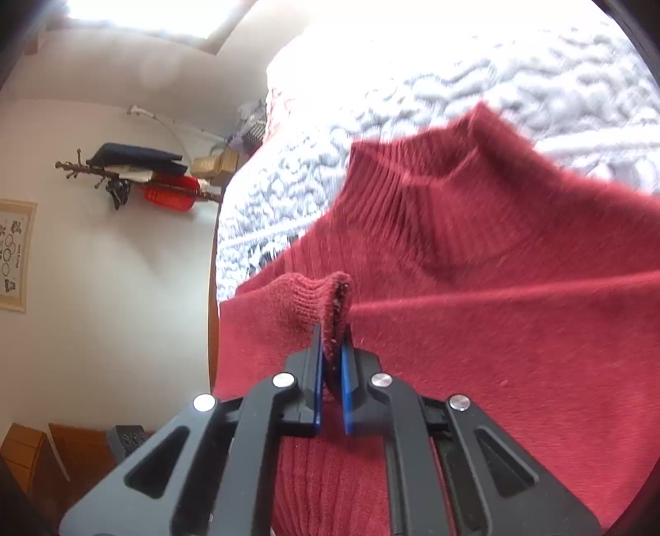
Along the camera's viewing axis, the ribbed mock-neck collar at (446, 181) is 5 inches out.
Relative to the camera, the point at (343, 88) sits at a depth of 7 inches.
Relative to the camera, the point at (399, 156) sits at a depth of 6 inches.
